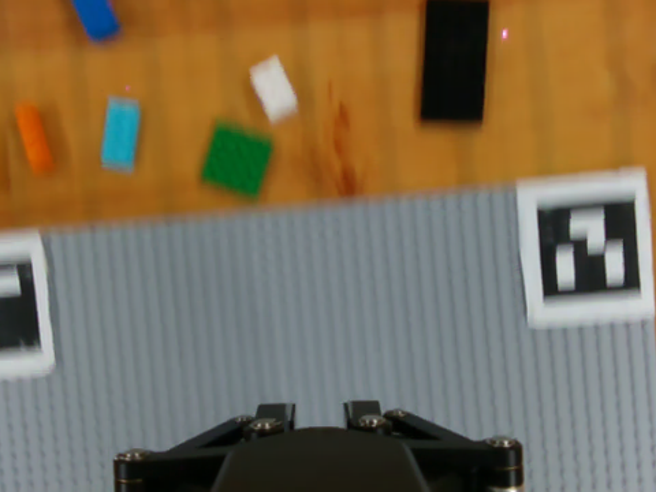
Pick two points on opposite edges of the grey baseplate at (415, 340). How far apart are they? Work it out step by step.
Physical size ≈ 31.4 cm
Edges: (56, 340), (655, 340)
Size in the image = 655 - 56 = 599 px
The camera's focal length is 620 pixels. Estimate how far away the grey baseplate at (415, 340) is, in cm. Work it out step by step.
Distance = focal length * physical size / size in the image = 620 * 31.4 / 599 = 32.5 cm
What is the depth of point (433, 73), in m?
0.317
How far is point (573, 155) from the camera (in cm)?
32.0
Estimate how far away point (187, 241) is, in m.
0.328
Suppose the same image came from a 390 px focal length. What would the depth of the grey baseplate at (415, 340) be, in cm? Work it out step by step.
Distance = focal length * physical size / size in the image = 390 * 31.4 / 599 = 20.4 cm
